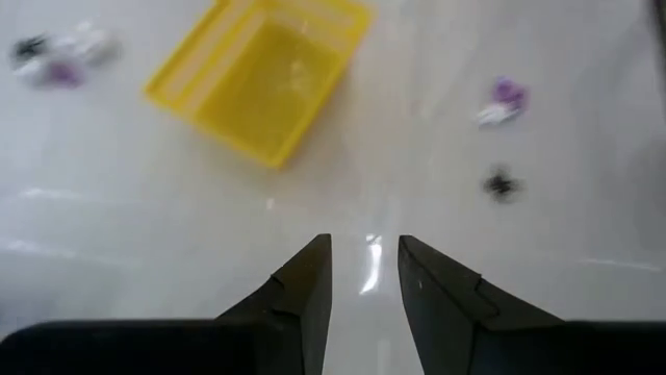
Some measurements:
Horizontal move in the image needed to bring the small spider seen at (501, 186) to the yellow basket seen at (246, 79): left.
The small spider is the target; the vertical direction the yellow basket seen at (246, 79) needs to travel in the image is down.
